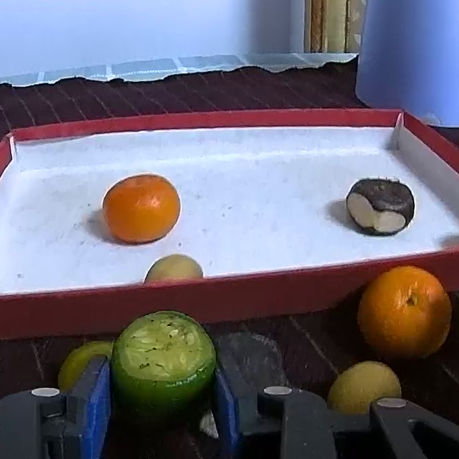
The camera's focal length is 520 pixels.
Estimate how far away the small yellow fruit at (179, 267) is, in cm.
24.0
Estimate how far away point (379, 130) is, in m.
0.394
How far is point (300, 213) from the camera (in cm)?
32.1
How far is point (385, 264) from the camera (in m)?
0.226
